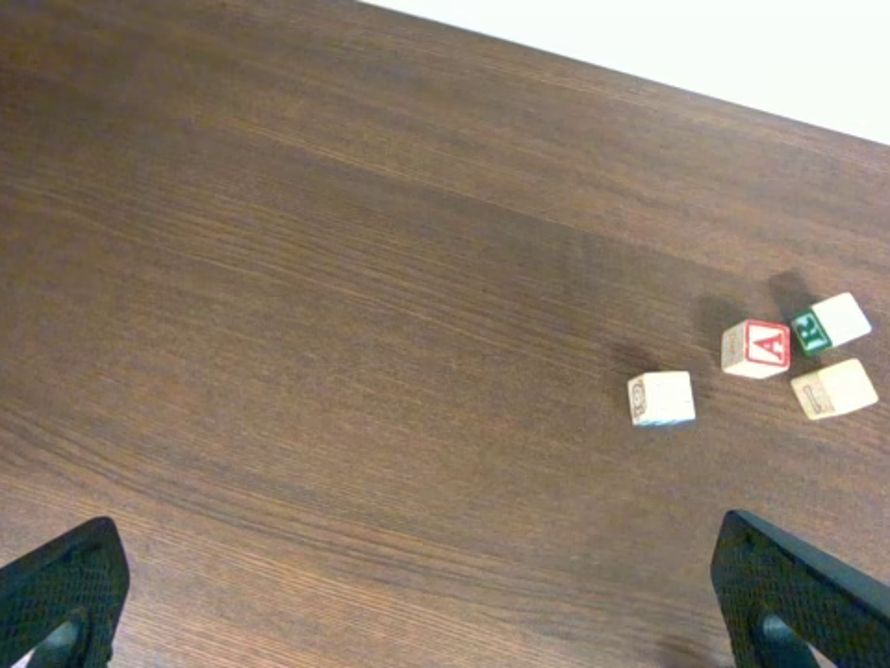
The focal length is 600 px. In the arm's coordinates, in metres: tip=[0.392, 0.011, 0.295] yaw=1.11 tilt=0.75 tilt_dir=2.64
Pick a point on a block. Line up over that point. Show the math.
Block: pixel (833, 390)
Where the gripper would land: (403, 526)
Offset right in the image ≈ 0.278 m
Offset up in the image ≈ 0.085 m
Image right, in the arm's axes = (cos(yaw), sin(yaw)) = (cos(1.11), sin(1.11)) = (0.445, 0.896)
Image up, in the arm's axes = (-sin(yaw), cos(yaw)) = (-0.896, 0.445)
Move = offset right · image right + offset up · image up = 0.278 · (0.445, 0.896) + 0.085 · (-0.896, 0.445) = (0.048, 0.287) m
Goal = tip + move = (0.392, 0.011) + (0.048, 0.287) = (0.440, 0.298) m
Distance to move = √(0.048² + 0.287²) = 0.291 m
Already lined up (within 0.02 m)? 0.291 ≥ 0.02, so no
